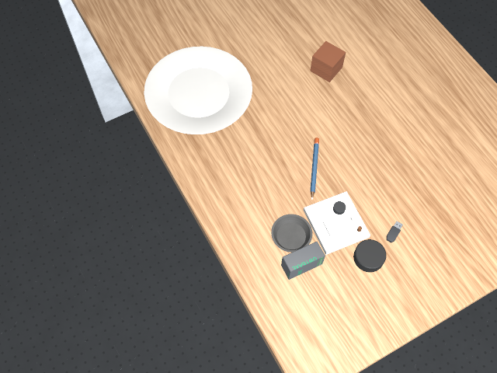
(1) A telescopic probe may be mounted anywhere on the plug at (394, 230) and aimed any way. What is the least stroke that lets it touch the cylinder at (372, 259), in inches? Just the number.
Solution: 0.8
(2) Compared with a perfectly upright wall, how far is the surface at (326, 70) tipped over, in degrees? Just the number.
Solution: 0
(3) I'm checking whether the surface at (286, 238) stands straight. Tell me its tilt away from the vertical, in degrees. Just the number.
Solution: 90
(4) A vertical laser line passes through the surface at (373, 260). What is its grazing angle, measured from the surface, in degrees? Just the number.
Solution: 90
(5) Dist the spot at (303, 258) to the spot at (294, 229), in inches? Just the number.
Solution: 3.0
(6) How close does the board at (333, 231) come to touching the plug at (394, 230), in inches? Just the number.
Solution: 1.1
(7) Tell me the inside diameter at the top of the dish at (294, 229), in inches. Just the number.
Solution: 2.4
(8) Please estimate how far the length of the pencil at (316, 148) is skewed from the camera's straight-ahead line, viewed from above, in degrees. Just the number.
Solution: 6
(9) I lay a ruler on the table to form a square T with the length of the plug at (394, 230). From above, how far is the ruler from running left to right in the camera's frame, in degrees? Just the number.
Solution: 33
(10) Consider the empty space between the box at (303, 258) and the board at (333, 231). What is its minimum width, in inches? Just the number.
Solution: 0.5
